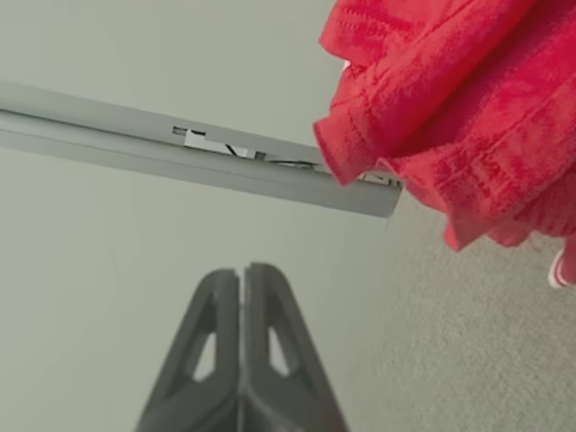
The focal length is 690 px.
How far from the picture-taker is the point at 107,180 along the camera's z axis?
0.74 metres

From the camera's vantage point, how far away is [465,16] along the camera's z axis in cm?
17.7

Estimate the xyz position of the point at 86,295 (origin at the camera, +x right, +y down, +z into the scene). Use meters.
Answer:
(-0.238, 0.093, 0.792)

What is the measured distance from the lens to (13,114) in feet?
2.31

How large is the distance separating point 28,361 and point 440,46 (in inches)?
29.98

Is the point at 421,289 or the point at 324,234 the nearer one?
the point at 421,289

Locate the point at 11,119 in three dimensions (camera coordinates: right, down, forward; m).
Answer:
(-0.291, -0.101, 0.705)

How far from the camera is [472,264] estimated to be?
1.010 ft

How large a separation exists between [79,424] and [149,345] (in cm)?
15.3

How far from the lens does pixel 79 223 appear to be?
0.76 metres

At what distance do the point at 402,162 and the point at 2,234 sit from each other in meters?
0.67

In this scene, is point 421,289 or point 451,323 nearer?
point 451,323

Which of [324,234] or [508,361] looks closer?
[508,361]

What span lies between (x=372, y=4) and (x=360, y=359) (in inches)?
8.99

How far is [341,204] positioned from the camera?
79.1 cm

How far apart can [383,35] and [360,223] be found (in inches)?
21.88

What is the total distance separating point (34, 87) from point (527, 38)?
0.61 m

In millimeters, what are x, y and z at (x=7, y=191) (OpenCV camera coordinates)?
(-307, -27, 733)

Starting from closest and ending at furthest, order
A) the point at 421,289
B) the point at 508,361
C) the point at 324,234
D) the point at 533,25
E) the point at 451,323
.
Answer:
1. the point at 533,25
2. the point at 508,361
3. the point at 451,323
4. the point at 421,289
5. the point at 324,234

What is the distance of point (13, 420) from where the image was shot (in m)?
0.85

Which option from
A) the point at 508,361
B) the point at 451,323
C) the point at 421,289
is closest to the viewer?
the point at 508,361

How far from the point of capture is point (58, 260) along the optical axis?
0.77 meters

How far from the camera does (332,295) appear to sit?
83.5 cm
